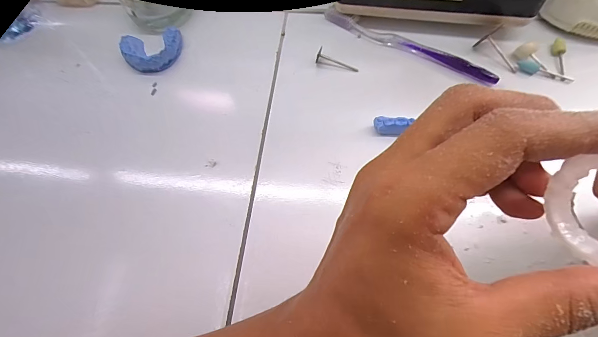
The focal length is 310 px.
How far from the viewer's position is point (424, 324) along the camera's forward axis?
0.362 feet

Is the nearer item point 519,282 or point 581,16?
point 519,282

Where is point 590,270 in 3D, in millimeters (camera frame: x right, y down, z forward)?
(107, 37, 112)

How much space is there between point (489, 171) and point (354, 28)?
0.272 metres

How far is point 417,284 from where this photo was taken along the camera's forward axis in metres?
0.111

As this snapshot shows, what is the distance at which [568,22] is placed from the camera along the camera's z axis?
0.995 ft

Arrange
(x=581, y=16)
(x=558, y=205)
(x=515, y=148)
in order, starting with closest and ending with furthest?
(x=515, y=148) → (x=558, y=205) → (x=581, y=16)

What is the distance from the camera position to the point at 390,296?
11.3cm

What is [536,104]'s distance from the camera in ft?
0.402

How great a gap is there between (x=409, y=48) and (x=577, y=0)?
156mm

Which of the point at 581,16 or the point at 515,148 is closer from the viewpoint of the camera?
the point at 515,148

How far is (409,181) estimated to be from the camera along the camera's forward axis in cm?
11.1

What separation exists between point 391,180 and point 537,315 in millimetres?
69

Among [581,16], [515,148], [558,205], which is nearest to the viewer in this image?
[515,148]

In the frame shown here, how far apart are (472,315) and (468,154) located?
2.28 inches

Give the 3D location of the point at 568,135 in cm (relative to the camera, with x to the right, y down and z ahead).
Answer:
(9.0, -1.1, 10.2)

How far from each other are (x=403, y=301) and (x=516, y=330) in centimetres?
4.0

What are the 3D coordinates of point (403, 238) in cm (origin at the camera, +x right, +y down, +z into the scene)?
(3.7, 2.5, 10.9)

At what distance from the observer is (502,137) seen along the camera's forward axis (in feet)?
0.341

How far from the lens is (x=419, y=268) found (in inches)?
4.38

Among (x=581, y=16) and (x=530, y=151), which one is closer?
(x=530, y=151)

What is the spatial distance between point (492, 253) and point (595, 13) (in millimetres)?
255

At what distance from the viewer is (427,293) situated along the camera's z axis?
11.1 cm
